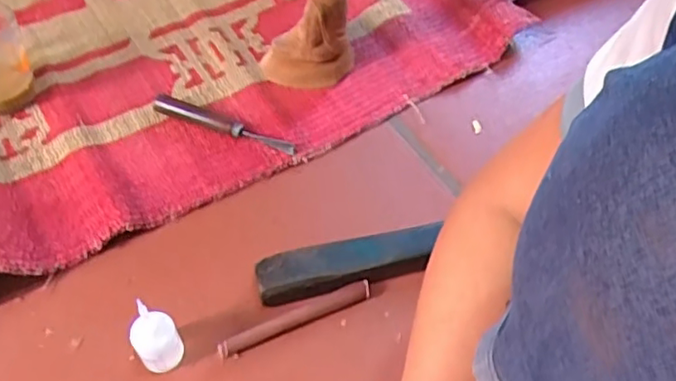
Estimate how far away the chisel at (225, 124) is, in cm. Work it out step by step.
Edges: (154, 99), (296, 151)
Real size ≈ 17.1 cm
Size in the image = √((296 − 154)² + (151 − 99)²) = 151 px
Focal length ≈ 620 px
Depth = focal length × real size / size in the image = 620 × 17.1 / 151 = 70.2 cm
